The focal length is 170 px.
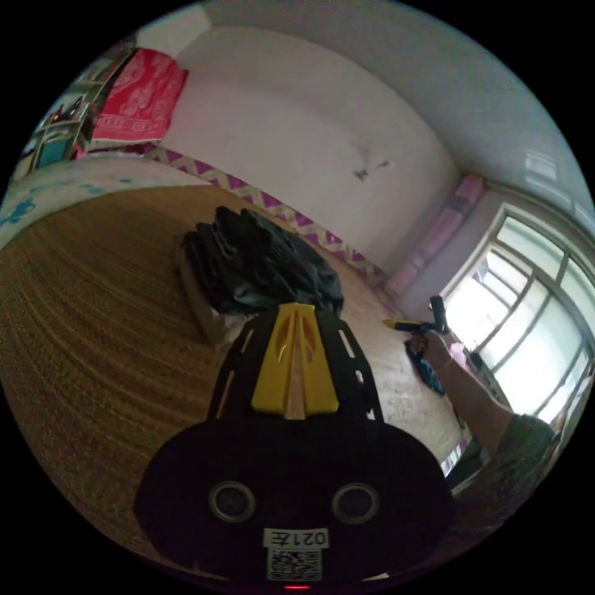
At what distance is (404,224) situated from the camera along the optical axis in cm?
208.1

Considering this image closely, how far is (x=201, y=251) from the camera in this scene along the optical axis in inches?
15.68

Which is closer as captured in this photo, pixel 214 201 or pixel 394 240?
pixel 214 201

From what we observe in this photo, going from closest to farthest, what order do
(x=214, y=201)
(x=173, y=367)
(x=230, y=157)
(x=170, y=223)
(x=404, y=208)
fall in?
(x=173, y=367)
(x=170, y=223)
(x=214, y=201)
(x=230, y=157)
(x=404, y=208)

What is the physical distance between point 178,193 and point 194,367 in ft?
4.00

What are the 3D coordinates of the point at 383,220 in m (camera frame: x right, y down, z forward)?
(1.143, -1.125, 2.058)

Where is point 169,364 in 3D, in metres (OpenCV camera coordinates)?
(-0.244, 0.114, 0.265)

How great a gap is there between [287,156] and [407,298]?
2.38 meters

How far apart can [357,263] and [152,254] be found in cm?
243.6

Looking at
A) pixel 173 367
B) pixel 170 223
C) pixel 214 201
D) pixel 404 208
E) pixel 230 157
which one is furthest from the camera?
pixel 404 208

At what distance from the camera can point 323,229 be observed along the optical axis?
6.909 feet

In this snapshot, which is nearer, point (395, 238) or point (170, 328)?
point (170, 328)

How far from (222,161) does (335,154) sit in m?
1.28

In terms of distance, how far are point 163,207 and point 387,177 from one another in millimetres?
2353

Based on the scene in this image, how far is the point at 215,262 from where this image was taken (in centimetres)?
37.1

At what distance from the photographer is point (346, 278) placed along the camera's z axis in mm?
1643

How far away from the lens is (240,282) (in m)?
0.35

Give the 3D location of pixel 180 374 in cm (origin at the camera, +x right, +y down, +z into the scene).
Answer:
(-22.2, 13.0, 26.7)

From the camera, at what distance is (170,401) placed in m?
0.22

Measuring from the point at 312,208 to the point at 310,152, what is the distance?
674mm

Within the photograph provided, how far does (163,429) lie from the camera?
0.18 m

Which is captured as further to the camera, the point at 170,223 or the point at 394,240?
the point at 394,240

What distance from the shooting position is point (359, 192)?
183.3 cm
